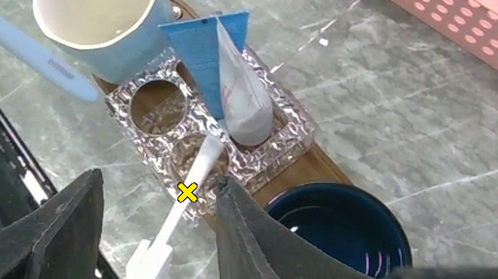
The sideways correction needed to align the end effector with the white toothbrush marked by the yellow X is 1.2 centimeters right.
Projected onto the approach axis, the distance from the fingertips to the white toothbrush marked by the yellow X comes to 7.7 centimeters.
